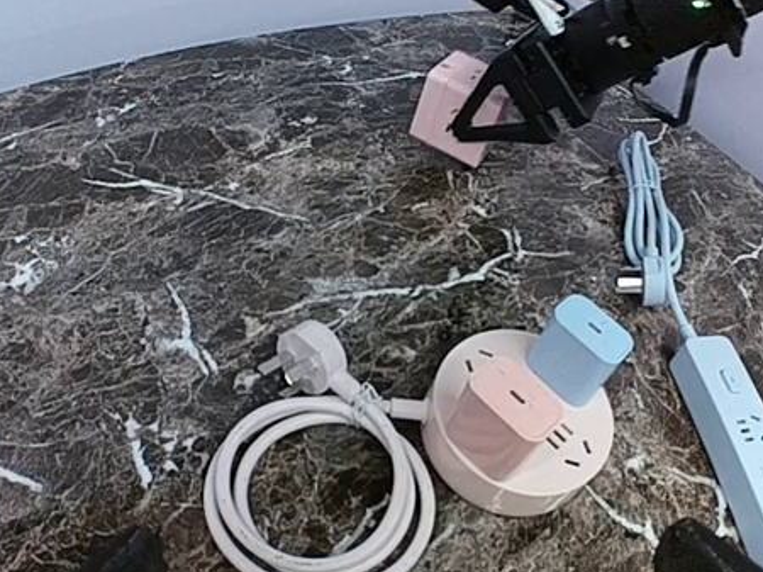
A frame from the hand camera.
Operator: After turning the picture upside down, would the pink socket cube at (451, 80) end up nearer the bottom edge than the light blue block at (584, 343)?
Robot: yes
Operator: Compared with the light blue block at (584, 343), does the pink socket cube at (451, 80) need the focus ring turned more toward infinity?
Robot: yes
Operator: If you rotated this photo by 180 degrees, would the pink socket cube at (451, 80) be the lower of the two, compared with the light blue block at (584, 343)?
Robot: yes
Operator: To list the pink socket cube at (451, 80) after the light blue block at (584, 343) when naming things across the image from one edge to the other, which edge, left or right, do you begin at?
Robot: right
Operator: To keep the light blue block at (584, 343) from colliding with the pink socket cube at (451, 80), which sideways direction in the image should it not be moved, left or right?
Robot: left
